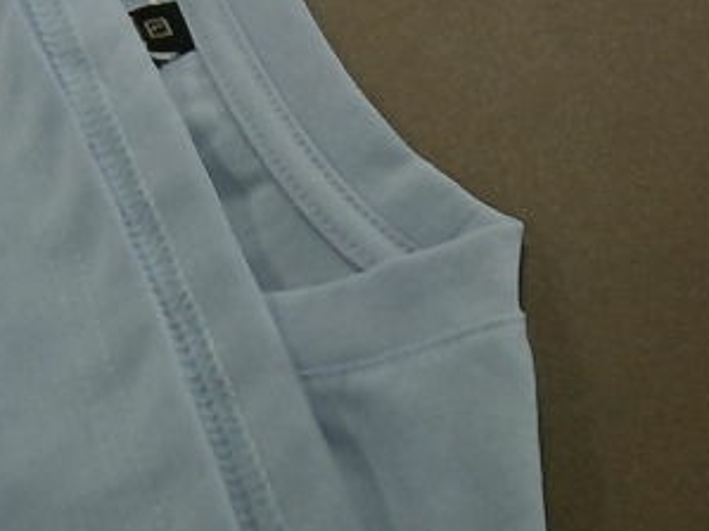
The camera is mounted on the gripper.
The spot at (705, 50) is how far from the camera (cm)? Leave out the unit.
21.5

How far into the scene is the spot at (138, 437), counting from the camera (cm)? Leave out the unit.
20.1

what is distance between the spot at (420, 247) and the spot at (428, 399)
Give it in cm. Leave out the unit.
3.1

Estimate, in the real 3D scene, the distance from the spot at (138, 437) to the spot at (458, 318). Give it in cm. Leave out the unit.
6.3

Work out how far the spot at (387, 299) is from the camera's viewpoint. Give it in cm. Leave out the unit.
20.3

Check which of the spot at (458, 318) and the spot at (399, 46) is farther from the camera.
spot at (399, 46)

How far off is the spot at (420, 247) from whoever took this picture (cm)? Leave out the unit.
20.8

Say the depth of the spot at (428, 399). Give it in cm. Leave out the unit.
19.3

